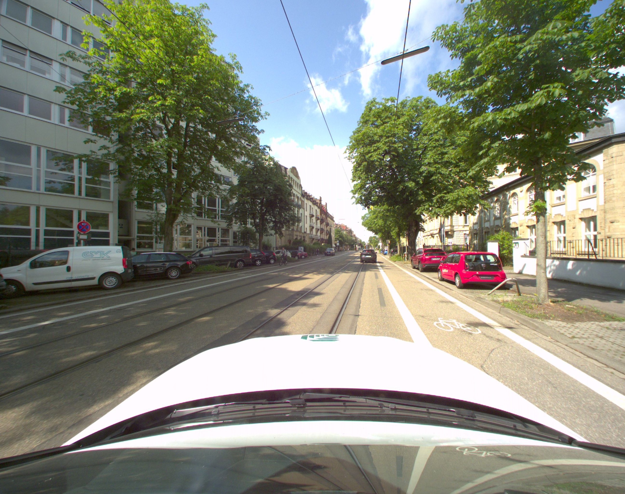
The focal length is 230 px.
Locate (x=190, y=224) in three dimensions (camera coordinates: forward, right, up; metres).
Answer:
(25.41, -13.72, 2.26)

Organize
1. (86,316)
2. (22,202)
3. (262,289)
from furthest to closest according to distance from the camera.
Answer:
1. (22,202)
2. (262,289)
3. (86,316)

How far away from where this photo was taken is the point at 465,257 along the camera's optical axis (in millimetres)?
9252

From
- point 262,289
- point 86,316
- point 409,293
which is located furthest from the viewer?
point 262,289

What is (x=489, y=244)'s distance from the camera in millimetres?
16167

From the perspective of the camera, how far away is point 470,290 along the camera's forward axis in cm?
870

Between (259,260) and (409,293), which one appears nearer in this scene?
(409,293)

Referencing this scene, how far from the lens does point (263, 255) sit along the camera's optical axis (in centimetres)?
2185

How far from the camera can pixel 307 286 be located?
9.25 meters

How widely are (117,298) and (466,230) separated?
157 feet

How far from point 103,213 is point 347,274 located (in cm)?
1813

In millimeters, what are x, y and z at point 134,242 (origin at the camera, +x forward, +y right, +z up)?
(21491, -16787, 334)

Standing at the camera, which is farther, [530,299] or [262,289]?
[262,289]

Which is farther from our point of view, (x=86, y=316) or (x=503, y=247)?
(x=503, y=247)

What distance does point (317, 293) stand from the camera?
25.6 ft

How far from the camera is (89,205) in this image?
16.4 meters

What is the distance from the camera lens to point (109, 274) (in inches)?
356

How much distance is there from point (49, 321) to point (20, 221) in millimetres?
19896

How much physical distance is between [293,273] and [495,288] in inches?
391

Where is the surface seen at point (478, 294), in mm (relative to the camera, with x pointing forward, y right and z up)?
(7597, 5245, -1555)

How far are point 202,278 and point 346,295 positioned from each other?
29.2 feet

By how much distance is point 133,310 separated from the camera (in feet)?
18.8

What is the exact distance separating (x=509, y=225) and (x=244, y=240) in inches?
1261
